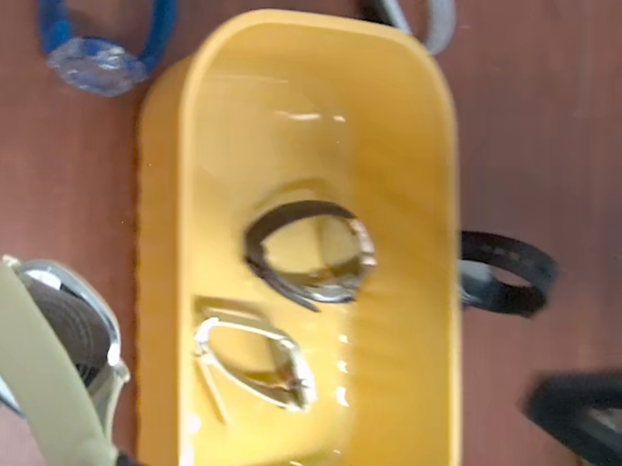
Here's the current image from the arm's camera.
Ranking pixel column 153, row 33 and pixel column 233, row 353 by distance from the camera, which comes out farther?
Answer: pixel column 233, row 353
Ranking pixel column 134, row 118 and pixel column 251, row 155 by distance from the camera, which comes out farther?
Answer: pixel column 251, row 155
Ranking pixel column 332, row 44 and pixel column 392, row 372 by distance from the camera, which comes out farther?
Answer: pixel column 392, row 372
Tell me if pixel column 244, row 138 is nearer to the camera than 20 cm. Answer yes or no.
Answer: no
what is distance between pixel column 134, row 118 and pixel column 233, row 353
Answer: 13.0 cm
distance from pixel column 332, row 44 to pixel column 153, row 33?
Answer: 9.0 cm
